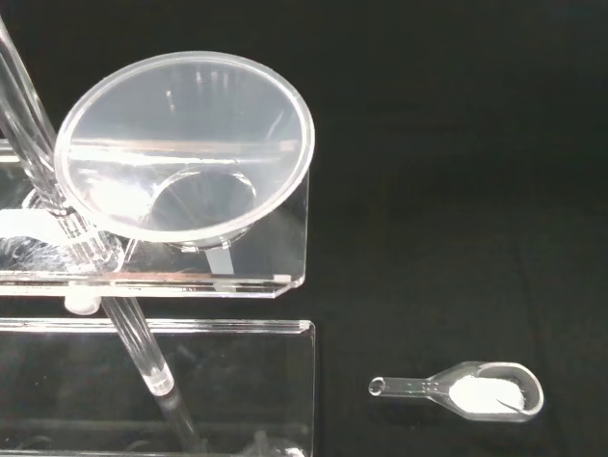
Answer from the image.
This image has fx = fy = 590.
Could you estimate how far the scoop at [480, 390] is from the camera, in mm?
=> 372
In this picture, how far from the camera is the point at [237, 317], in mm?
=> 422
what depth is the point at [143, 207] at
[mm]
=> 229
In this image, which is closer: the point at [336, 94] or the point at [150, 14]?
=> point at [336, 94]
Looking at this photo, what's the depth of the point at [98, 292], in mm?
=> 228
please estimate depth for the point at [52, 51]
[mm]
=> 626
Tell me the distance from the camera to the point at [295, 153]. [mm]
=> 215
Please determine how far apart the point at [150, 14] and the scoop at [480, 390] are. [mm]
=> 531
